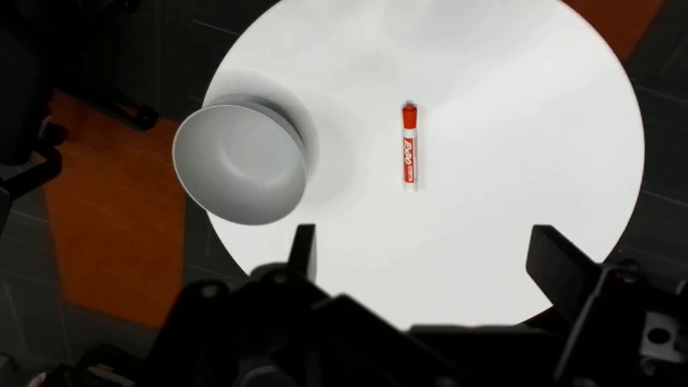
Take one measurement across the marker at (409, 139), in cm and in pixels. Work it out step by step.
Actual size ≈ 12.3 cm
Edges: (409, 101), (410, 191)
Apparent size = √((410 − 409)² + (191 − 101)²) = 90 px
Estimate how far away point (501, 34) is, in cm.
43.1
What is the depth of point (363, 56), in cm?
46.1
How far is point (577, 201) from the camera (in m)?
0.528
